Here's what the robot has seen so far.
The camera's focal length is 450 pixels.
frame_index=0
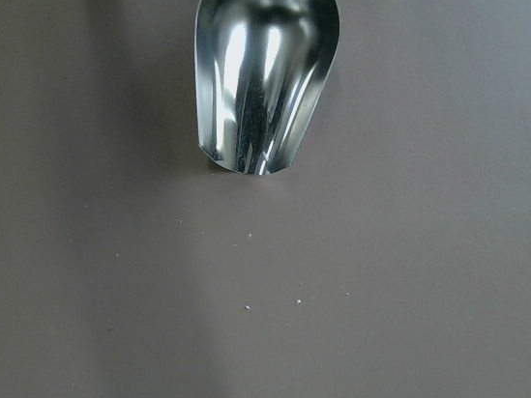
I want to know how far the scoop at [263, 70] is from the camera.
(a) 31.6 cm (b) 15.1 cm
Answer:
a
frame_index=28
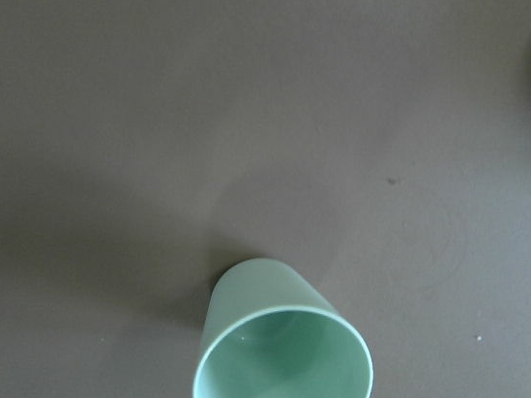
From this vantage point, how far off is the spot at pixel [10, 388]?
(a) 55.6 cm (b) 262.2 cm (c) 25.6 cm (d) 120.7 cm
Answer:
c
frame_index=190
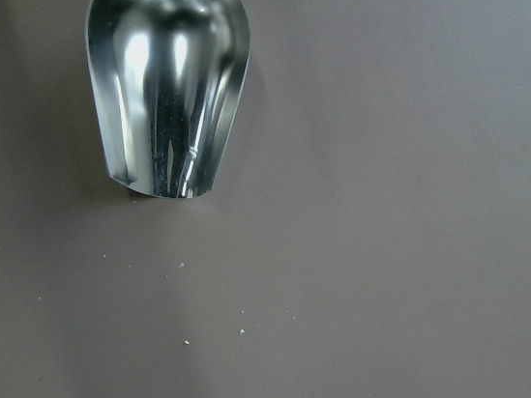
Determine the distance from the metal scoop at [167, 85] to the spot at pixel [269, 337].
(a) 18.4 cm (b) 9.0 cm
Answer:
a
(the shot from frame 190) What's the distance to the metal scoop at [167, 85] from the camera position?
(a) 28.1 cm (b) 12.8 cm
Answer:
a
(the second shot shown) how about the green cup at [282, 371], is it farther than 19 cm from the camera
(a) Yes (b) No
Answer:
a
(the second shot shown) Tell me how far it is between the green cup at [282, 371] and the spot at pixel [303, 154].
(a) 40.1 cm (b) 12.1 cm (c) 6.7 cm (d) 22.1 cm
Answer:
b
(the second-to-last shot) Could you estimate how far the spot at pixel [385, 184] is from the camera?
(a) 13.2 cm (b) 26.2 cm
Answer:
b
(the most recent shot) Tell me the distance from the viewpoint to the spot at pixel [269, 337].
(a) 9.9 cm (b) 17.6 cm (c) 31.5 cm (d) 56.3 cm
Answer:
c
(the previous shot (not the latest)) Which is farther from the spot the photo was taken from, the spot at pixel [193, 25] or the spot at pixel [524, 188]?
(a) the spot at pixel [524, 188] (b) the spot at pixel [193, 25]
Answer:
a
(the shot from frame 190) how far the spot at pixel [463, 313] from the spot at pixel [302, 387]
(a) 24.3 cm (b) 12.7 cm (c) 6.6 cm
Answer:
b
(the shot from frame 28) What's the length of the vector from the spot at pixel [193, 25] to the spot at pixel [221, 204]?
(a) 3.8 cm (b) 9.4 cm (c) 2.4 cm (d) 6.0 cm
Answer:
b
